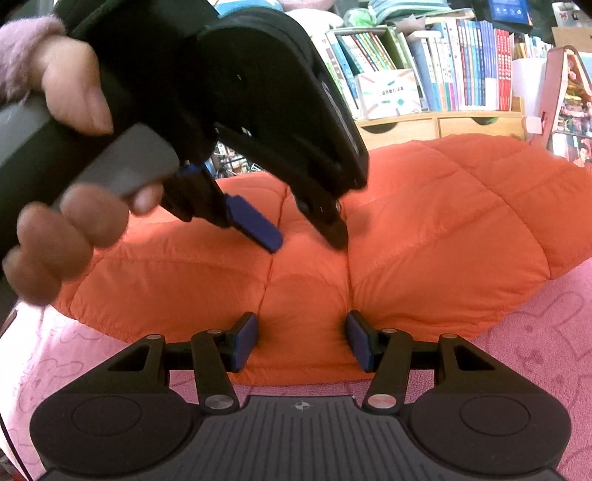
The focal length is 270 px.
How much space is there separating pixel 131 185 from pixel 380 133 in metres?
0.50

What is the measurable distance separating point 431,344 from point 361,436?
53mm

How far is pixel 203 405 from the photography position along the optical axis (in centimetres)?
5.4

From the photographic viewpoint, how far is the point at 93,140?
54 mm

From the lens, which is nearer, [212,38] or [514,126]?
[212,38]

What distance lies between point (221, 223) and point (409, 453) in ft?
0.52

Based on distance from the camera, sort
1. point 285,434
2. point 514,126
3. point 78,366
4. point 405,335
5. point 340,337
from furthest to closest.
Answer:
point 514,126 → point 78,366 → point 340,337 → point 405,335 → point 285,434

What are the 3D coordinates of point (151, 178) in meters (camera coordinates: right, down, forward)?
(-0.049, -0.025, 0.079)

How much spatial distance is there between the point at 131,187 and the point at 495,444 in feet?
0.37

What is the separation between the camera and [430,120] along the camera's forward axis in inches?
17.95

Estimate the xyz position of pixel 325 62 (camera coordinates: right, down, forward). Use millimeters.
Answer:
(49, -396, 472)

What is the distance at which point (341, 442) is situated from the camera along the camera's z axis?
0.143 ft

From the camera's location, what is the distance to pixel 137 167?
2.86 inches

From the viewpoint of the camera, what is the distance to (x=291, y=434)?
46 millimetres

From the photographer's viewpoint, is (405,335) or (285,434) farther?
(405,335)

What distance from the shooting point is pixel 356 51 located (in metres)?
0.46

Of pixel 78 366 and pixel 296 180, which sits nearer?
pixel 296 180

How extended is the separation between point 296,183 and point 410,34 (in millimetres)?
562

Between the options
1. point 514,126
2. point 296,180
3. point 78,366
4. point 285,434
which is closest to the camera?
point 285,434

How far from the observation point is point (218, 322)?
0.14 m

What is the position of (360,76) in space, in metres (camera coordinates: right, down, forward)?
(0.108, -0.330, 0.429)

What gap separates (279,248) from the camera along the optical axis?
0.19m
